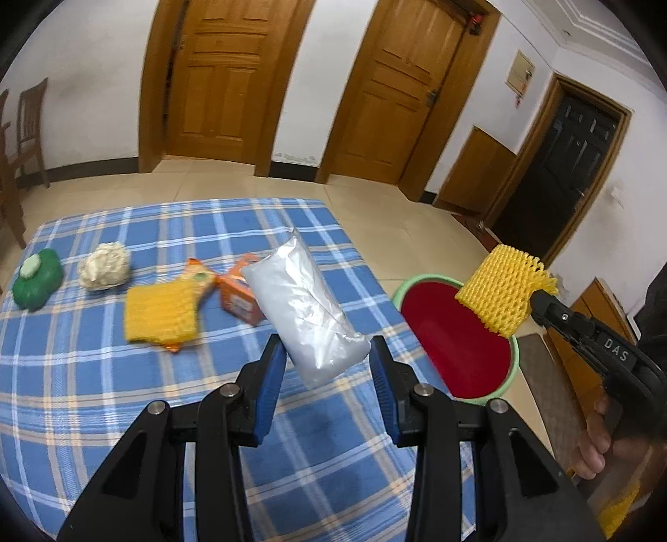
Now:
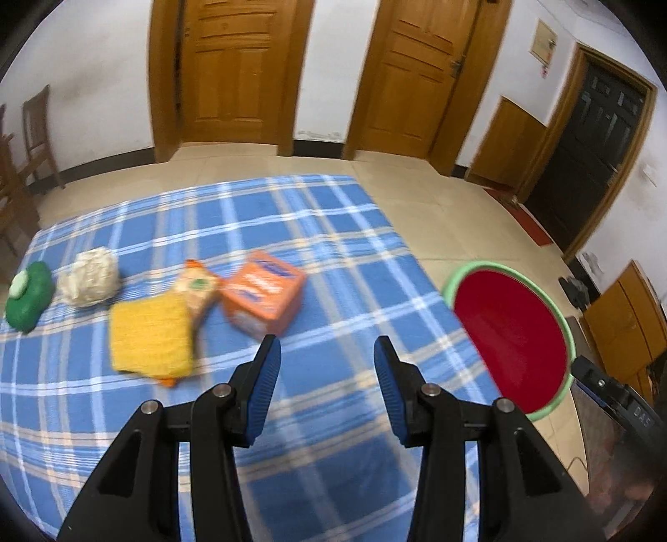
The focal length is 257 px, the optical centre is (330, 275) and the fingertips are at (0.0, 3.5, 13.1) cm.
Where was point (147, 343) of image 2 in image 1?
[160, 317]
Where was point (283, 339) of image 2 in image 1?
[264, 322]
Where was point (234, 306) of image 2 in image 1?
[230, 291]
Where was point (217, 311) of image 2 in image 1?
[214, 298]
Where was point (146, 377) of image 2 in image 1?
[153, 346]
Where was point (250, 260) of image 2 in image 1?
[244, 260]
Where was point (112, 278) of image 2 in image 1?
[126, 268]
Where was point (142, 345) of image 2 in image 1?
[156, 318]
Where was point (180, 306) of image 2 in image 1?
[187, 291]
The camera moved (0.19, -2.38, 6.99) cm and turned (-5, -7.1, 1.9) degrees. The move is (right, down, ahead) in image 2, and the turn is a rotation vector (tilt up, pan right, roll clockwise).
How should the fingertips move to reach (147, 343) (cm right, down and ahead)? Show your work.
Same point in image 1: (160, 317)
Lens distortion: too large to triangulate
Depth by eye ~ 13.9 cm
Right of the camera ~ -12.6 cm
Down from the camera ~ 4.7 cm
From the fingertips = (right, down, depth) - fingertips = (-12.6, 4.7, 13.9) - (0.0, 3.5, 13.1) = (-12.6, 1.2, 0.8) cm
Between the fingers? no
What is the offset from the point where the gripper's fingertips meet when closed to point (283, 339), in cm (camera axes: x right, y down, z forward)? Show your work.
Same point in image 1: (264, 322)
Lens distortion: small
With the camera's turn undone = (264, 322) rotated by (5, 7.1, -1.9) degrees = (299, 300)
Shift in y = 300 - 339 = -39 px
Pixels from centre = 300 - 275 = 25 px
Depth = (focal length * move down - pixels from centre * move ahead) / shift = (257 * (-2.38) - 25 * 6.99) / (-39) = (-611.66 - 174.75) / (-39) = -786.41 / (-39) = 20.2 cm
Right of the camera ~ -3.8 cm
Down from the camera ~ 5.2 cm
From the fingertips = (right, down, depth) - fingertips = (-3.8, 5.2, 20.2) - (0.0, 3.5, 13.1) = (-3.8, 1.7, 7.1) cm
Between the fingers? no
